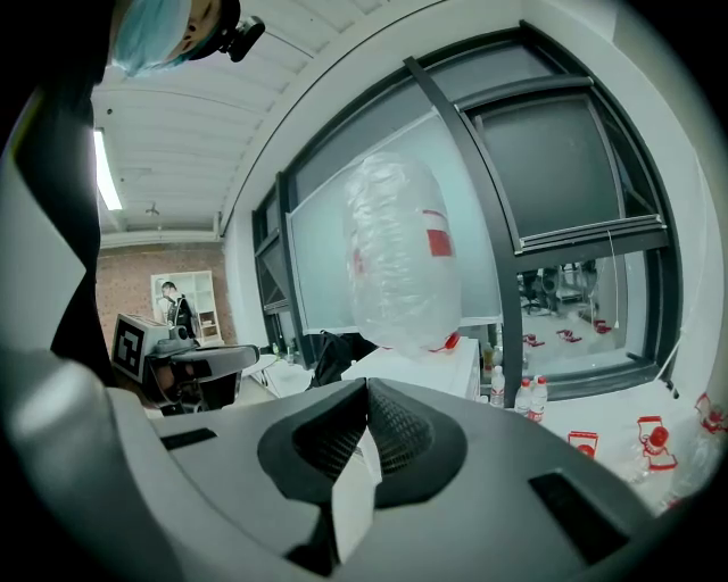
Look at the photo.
Could you tell me how far apart the bottle at (398, 256) and the point at (315, 357) really are?

About 1.77 meters apart.

Which has more distance from the camera: the point at (309, 346) or the point at (405, 347)?

The point at (309, 346) lies farther out.

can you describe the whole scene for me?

a gripper points toward a white surface where a big bundle wrapped in clear plastic stands in front of dark-framed windows. clear bottles with red caps and containers with red handles sit on the right. on the left there's another device with a black and white square marker, and a person stands near a white shelf and a brick wall in the background.

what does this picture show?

it's a fisheye view from a gripper in a room with big dark-framed windows, a large plastic-wrapped bundle on a white surface, and some clear bottles with red caps.

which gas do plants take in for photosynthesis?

carbon dioxide

Which has more distance from the camera: the point at (315, 357) or the bottle at (398, 256)?

The point at (315, 357) lies farther out.

How much distance separates the camera from the point at (289, 329)?

I'd estimate 2.12 meters.

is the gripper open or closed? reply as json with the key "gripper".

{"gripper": "closed"}

